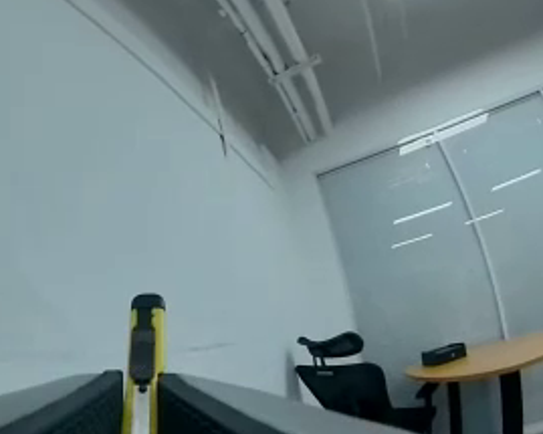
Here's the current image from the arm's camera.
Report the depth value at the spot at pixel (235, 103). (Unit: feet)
around 7.4 ft

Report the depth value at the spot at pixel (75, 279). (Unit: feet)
around 1.7 ft

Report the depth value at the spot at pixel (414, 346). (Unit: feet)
around 7.3 ft

